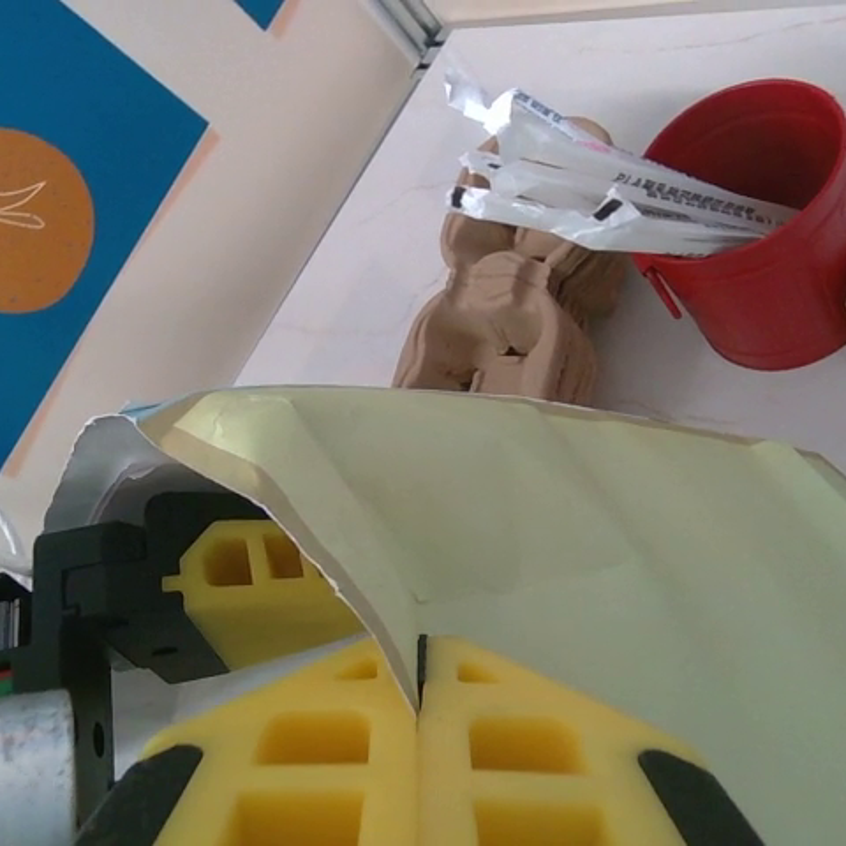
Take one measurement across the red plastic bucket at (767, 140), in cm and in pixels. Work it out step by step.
True size ≈ 13.7 cm
Opposite edges: (729, 358), (779, 81)
Size in pixels = √((779 - 729)² + (358 - 81)²) = 281 px
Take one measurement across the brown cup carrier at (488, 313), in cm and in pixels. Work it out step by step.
True size ≈ 9.8 cm
Opposite edges: (432, 299), (588, 339)
Size in pixels = √((588 - 432)² + (339 - 299)²) = 161 px
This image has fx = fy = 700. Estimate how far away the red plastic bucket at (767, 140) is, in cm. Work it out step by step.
Distance = focal length × true size / size in pixels = 700 × 13.7 / 281 = 34.1 cm
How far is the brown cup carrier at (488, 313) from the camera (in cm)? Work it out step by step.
Distance = focal length × true size / size in pixels = 700 × 9.8 / 161 = 42.6 cm
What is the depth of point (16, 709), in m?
0.07
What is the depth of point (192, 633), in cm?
14.5
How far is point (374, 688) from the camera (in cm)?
7.5
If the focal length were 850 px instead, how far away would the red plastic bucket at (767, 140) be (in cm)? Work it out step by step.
Distance = focal length × true size / size in pixels = 850 × 13.7 / 281 = 41.4 cm
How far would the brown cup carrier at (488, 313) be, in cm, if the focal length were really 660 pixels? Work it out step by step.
Distance = focal length × true size / size in pixels = 660 × 9.8 / 161 = 40.2 cm
